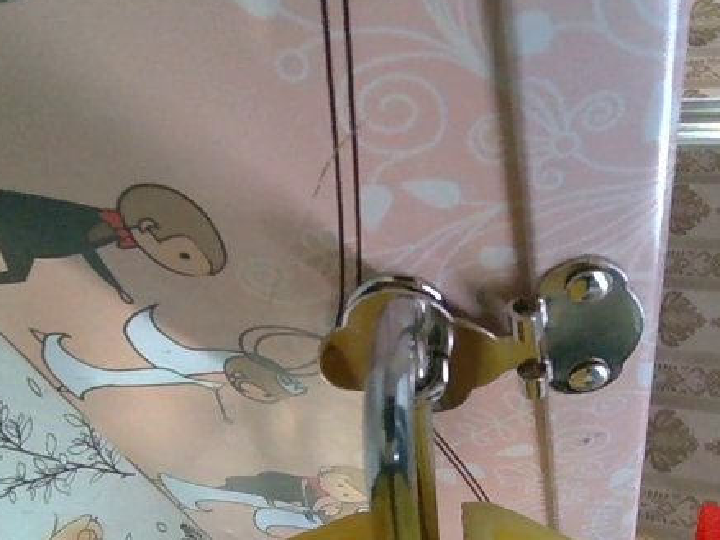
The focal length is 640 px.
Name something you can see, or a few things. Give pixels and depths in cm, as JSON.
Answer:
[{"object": "hasp", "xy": [579, 330], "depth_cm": 8.2}, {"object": "padlock", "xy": [399, 453], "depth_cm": 6.6}]

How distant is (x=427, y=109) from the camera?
0.221 feet

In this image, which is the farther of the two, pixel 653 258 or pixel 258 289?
pixel 258 289

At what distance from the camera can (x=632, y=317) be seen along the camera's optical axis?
0.257ft

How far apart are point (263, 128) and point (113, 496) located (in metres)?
0.131

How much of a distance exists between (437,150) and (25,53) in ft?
0.157

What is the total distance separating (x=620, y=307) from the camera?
0.078 meters

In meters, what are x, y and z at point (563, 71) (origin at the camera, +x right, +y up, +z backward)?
(0.020, 0.019, -0.061)

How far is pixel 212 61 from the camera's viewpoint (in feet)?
0.232

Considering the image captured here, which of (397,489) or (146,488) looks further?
(146,488)

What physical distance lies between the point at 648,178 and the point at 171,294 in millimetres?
73

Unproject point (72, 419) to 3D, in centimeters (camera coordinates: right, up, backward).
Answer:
(-6.8, -3.6, -15.6)

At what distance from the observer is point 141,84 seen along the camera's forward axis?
0.247 feet

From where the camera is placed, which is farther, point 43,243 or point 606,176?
point 43,243

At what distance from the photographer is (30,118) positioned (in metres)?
0.083

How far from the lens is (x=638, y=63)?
0.195ft

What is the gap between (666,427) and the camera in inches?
25.55
